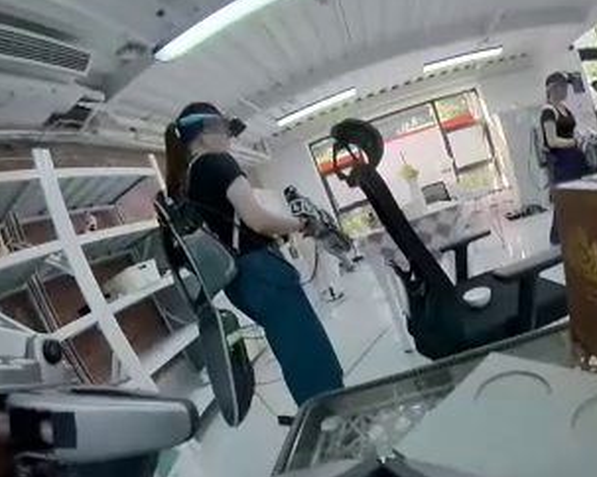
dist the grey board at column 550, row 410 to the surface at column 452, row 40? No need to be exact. 15 feet
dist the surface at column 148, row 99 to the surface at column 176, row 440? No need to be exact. 13 feet
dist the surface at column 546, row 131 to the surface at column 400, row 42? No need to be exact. 8 feet
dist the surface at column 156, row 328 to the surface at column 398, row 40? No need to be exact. 14 feet
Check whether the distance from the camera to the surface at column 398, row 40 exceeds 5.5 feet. yes
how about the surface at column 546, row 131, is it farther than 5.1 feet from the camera yes
